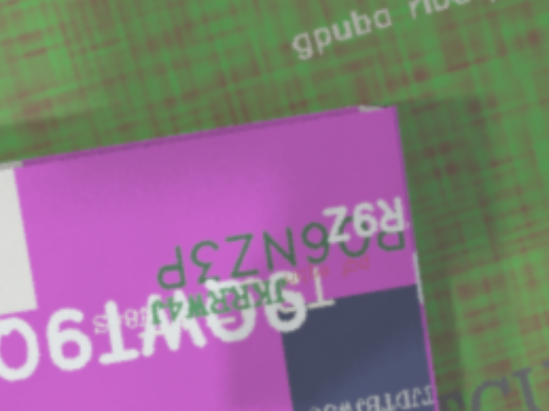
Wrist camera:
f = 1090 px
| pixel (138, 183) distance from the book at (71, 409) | 1.8 inches |
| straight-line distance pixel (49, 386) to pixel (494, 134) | 4.2 inches |
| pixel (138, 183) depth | 8.0 inches |
